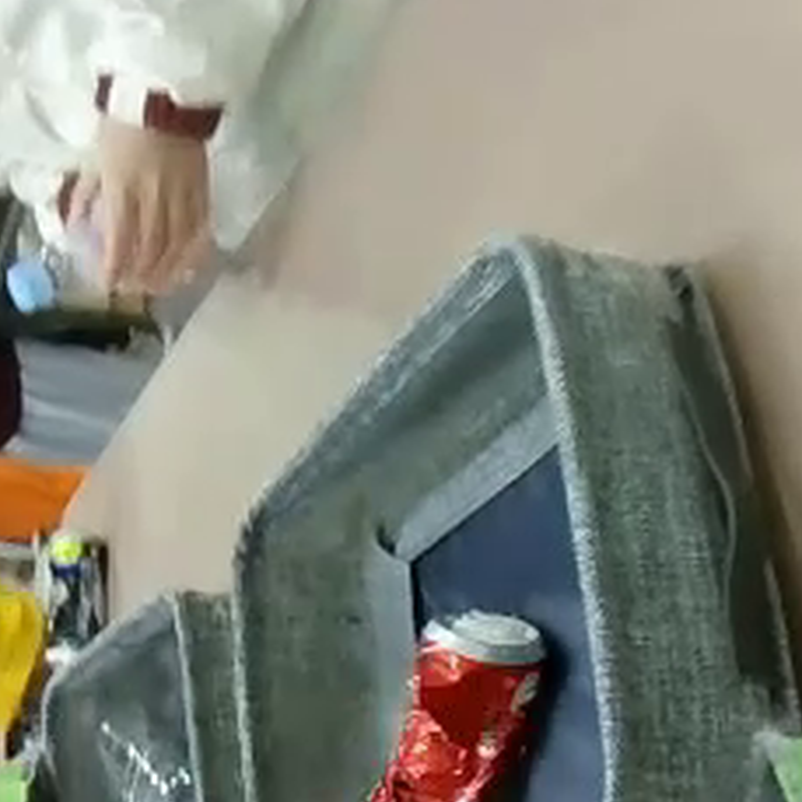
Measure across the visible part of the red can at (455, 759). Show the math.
Actual span ≈ 4.5 cm
Opposite edges: (401, 741), (503, 776)
Apparent span = √((503 − 401)² + (776 − 741)²) = 108 px
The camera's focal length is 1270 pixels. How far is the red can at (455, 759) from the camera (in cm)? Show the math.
Distance from the camera = focal length × actual span ÷ apparent span = 1270 × 4.5 ÷ 108 = 52.9 cm
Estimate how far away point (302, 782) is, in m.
0.614
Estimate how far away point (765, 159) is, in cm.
45.0
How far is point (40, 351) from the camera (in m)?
2.521
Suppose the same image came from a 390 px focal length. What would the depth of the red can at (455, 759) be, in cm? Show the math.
Distance from the camera = focal length × actual span ÷ apparent span = 390 × 4.5 ÷ 108 = 16.2 cm
